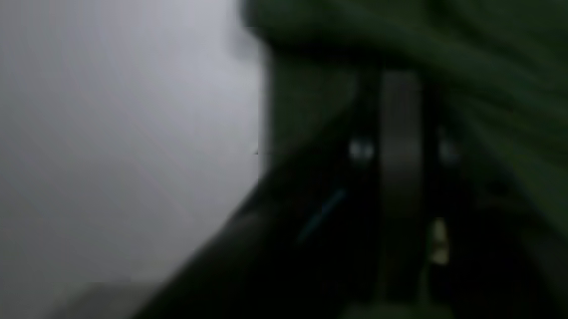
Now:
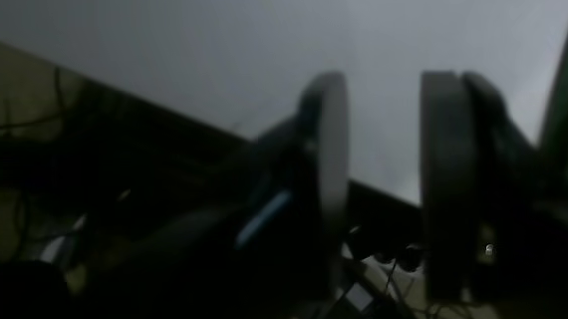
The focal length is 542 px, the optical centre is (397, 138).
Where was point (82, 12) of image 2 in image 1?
out of view
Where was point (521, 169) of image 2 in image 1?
on the gripper
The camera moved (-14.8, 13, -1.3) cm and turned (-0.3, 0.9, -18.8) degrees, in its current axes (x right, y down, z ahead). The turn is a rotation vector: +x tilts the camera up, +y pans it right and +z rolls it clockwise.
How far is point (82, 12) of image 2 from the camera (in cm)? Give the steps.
In image 1: out of view, so can't triangulate
Estimated depth ≈ 18.6 cm
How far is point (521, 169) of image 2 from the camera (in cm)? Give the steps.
In image 1: it moves with the camera, so can't triangulate
Estimated depth ≈ 8.3 cm
